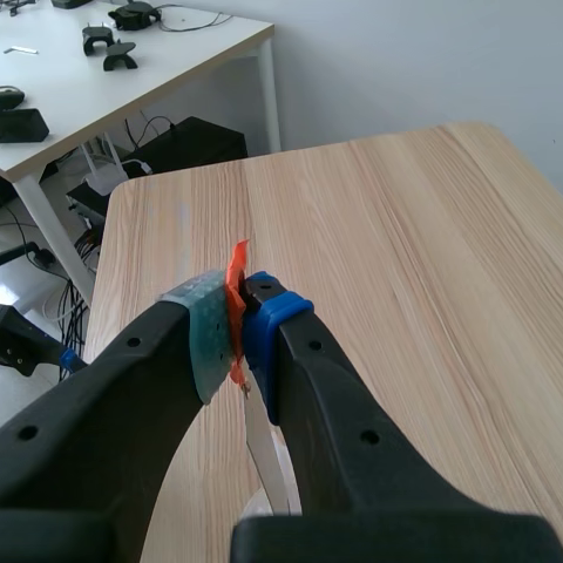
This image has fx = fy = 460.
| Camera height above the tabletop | 15.8 inches |
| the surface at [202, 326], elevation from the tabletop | 12.4 inches |
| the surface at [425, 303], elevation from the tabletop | 0.0 inches |
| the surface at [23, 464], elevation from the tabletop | 13.6 inches |
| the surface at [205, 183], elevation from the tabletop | 0.0 inches |
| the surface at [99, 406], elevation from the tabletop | 13.3 inches |
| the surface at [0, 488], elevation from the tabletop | 13.7 inches |
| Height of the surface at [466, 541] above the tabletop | 13.7 inches |
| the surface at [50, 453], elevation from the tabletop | 13.5 inches |
